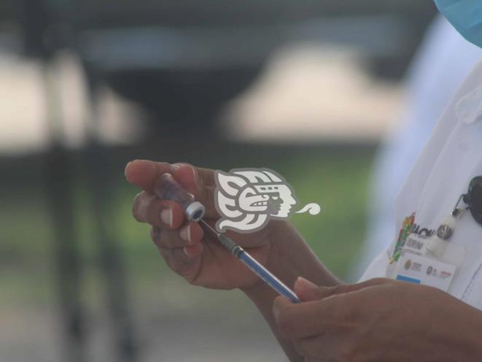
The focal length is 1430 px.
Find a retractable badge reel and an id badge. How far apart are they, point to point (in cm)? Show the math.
Retractable badge reel: at (478, 207), depth ≈ 102.7 cm
Id badge: at (427, 263), depth ≈ 104.8 cm
Difference in the image plane ≈ 5.4 cm
Depth difference = 104.8 - 102.7 = 2.1 cm
Total distance = sqrt(difference in the image plane^2 + depth difference^2) = sqrt(5.4^2 + 2.1^2) = 5.8 cm
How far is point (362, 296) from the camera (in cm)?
92.9
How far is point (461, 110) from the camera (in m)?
1.131
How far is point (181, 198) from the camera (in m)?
0.979
